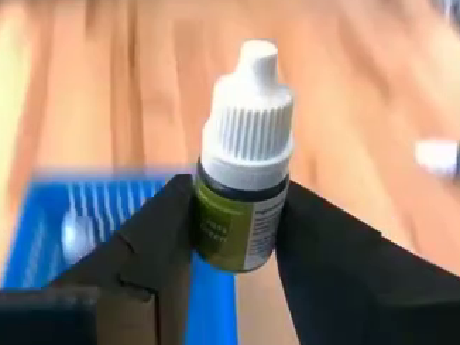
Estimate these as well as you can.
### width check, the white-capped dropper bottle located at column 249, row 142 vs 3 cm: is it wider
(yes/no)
no

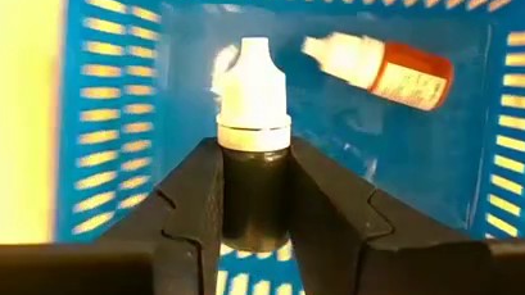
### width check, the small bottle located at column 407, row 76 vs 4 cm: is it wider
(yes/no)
no

